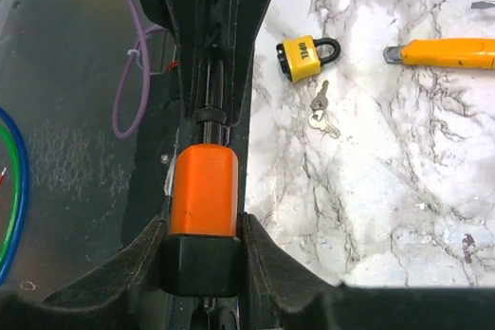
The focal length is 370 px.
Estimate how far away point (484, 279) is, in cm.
30.6
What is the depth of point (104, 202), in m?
0.482
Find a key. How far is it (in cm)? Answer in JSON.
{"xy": [318, 119], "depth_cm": 41.3}
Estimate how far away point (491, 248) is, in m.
0.311
